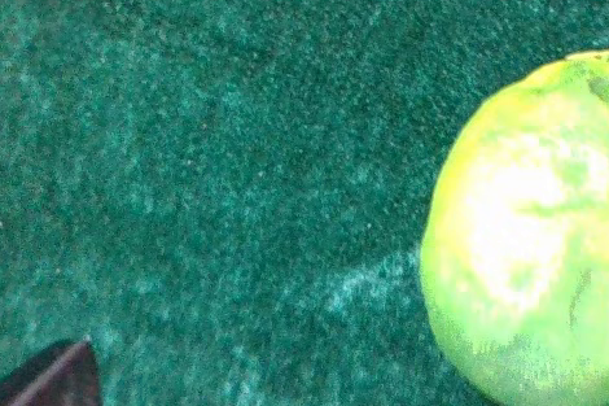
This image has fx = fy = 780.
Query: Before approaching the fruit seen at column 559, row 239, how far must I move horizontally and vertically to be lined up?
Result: The offset is 3.2cm right and 0.8cm up.
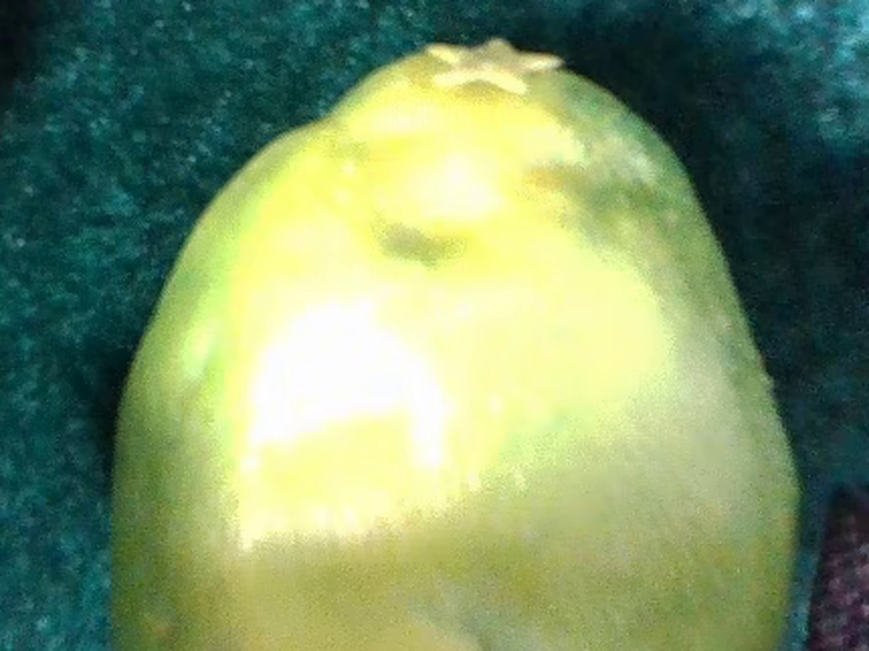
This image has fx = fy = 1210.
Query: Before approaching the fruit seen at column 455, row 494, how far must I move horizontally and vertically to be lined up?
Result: The offset is 0.7cm right and 2.2cm up.
